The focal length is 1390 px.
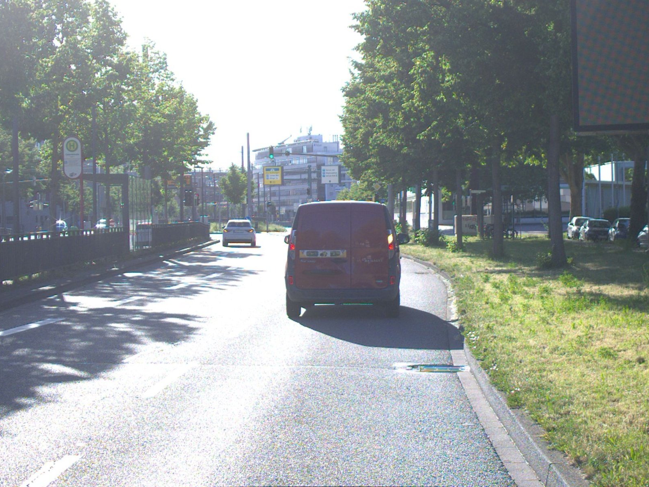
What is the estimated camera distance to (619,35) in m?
18.9

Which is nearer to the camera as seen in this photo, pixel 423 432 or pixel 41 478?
pixel 41 478

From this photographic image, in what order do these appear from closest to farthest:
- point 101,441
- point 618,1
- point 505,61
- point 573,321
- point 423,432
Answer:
point 101,441 → point 423,432 → point 573,321 → point 618,1 → point 505,61

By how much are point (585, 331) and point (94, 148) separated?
82.0ft

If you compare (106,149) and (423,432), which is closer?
(423,432)

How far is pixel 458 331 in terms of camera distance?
774 inches

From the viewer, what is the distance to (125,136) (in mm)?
45015

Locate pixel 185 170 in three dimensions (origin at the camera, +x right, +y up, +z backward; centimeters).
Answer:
(-636, 331, -6363)

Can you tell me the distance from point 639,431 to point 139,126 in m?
37.2

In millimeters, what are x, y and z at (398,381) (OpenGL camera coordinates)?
(738, -1359, -13823)

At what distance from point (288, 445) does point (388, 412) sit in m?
1.94

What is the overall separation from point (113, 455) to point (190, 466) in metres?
0.64

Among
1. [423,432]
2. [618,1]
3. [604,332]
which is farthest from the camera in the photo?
[618,1]

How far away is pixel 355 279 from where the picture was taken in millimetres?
20247

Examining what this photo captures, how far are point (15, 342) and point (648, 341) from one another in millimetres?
7642

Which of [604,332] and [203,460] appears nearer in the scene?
[203,460]

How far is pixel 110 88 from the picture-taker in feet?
109

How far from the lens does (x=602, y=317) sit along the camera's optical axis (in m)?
17.7

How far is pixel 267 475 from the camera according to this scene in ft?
27.8

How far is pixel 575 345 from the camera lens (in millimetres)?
14633

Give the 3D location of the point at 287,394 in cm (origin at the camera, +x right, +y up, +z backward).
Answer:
(-34, -135, -1258)

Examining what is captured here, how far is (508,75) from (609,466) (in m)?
28.4

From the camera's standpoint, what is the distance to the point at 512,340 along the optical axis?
49.8 feet
